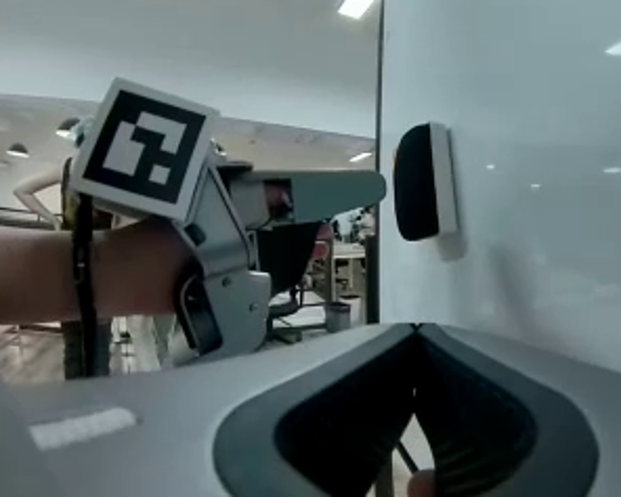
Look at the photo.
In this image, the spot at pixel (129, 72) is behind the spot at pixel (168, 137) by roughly 268 cm.
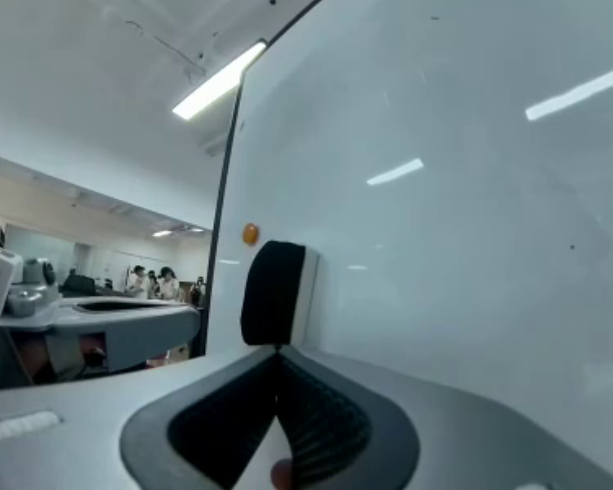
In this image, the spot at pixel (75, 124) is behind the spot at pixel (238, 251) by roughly 158 cm.
